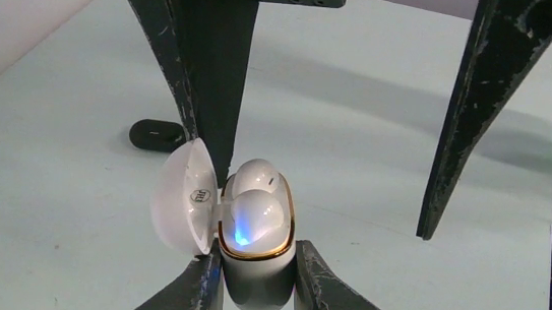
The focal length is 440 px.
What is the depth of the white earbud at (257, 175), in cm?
14.7
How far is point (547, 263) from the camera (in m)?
0.426
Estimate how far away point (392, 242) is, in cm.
43.8
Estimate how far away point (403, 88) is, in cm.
58.1
